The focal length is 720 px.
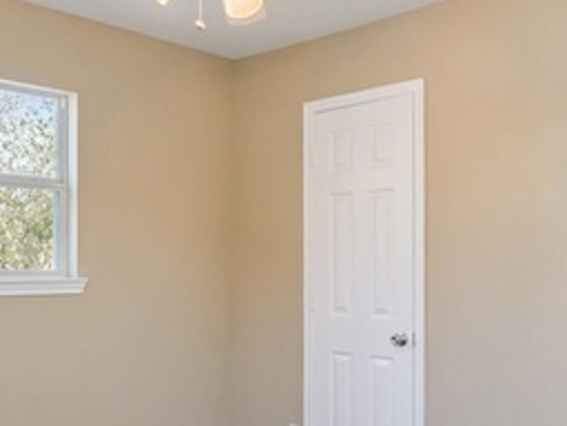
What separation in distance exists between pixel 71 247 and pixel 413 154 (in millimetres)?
1679

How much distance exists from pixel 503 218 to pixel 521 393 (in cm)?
74

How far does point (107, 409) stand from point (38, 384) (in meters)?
0.40

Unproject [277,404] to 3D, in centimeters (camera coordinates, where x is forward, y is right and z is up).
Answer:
(389, -3, -107)

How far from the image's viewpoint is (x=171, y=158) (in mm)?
3903

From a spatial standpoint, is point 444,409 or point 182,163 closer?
point 444,409

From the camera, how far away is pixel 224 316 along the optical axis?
13.5 ft

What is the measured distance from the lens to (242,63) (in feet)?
13.9

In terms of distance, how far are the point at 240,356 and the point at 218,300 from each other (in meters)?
0.35

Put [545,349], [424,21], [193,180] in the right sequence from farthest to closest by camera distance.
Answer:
[193,180] → [424,21] → [545,349]

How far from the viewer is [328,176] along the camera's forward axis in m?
3.73

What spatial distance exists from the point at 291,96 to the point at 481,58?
1.12 metres

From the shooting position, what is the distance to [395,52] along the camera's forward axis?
349 centimetres

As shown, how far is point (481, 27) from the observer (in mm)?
3179

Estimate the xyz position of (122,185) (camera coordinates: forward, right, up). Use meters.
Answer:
(3.66, -0.81, 0.13)

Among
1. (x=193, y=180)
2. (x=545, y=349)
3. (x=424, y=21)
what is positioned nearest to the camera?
(x=545, y=349)

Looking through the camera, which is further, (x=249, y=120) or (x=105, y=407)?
(x=249, y=120)

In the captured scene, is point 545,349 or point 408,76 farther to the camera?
point 408,76

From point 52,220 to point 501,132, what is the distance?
6.91 ft

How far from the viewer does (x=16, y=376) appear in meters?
3.17

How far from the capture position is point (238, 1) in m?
2.06

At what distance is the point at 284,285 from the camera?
12.8 feet

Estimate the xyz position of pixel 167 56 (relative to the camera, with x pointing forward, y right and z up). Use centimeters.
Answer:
(392, -62, 82)
